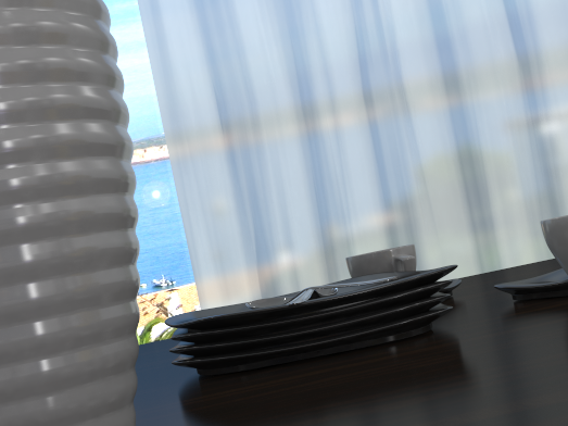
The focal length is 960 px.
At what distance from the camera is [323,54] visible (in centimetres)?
366

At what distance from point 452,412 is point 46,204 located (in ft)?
0.64

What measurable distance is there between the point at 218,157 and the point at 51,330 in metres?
3.13

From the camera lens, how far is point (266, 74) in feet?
11.8

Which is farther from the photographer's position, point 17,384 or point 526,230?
point 526,230

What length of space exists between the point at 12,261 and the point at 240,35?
10.8ft

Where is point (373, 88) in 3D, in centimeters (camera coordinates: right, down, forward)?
(33, -46, 365)

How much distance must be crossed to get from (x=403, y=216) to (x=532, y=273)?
7.96 feet

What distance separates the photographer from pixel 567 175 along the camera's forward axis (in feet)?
12.3

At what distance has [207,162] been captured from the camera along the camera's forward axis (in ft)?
11.6

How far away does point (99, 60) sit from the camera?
0.44 meters

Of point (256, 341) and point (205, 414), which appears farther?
point (256, 341)

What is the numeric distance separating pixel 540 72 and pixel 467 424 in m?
3.57

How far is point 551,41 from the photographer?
3775mm

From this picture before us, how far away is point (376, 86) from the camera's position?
3649 millimetres

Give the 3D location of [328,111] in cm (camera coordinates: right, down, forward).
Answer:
(17, -38, 364)

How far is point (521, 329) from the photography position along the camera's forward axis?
65 centimetres

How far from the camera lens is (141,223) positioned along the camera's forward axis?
370cm

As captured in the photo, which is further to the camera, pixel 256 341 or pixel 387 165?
pixel 387 165

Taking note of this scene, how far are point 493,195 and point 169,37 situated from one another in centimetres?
135

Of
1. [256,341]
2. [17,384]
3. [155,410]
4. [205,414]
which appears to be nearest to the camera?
[17,384]

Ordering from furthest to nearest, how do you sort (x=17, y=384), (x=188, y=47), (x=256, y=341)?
1. (x=188, y=47)
2. (x=256, y=341)
3. (x=17, y=384)

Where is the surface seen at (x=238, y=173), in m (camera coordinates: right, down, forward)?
(-0.17, -0.14, 3.54)
